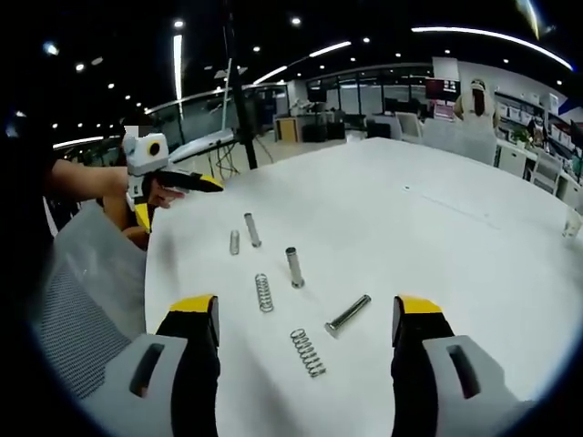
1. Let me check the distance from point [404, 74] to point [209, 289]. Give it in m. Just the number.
5.87
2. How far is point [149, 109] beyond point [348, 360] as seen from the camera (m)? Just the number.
3.60
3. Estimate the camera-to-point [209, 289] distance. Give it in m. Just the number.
0.24
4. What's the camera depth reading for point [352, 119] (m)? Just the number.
4.75
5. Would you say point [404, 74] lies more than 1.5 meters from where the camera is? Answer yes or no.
yes
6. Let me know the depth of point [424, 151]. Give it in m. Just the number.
0.79
